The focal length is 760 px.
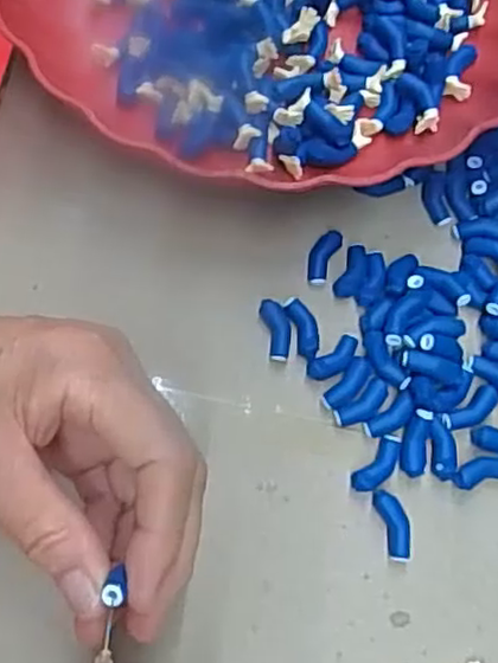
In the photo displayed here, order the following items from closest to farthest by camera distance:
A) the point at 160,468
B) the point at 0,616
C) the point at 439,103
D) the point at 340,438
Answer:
the point at 160,468 → the point at 0,616 → the point at 340,438 → the point at 439,103

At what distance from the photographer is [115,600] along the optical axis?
0.23 m

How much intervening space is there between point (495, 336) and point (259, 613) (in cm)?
13.9

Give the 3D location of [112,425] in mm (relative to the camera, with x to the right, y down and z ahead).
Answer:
(-41, 27, 227)

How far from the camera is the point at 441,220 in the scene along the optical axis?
33.0 cm

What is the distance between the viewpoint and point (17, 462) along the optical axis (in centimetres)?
22.8

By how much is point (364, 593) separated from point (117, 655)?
90mm

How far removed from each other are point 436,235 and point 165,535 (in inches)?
7.01

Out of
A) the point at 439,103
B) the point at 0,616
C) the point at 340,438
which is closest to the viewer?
the point at 0,616

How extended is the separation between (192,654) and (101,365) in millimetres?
116

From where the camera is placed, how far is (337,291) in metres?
0.32

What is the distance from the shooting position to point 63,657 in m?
0.27

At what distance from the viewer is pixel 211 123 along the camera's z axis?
315mm

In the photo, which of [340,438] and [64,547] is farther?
[340,438]

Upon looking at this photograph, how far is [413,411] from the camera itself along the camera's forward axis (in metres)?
0.30

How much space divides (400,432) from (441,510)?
0.03 meters

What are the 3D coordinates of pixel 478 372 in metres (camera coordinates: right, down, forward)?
(0.090, 0.015, 0.313)

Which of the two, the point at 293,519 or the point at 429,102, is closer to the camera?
the point at 293,519

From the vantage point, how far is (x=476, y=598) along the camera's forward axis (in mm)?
296

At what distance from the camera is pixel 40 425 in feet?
0.77

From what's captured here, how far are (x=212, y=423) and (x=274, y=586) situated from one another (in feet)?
0.20

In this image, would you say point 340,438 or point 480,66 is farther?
point 480,66

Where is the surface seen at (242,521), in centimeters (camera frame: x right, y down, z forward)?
(-0.3, 6.9, 29.2)
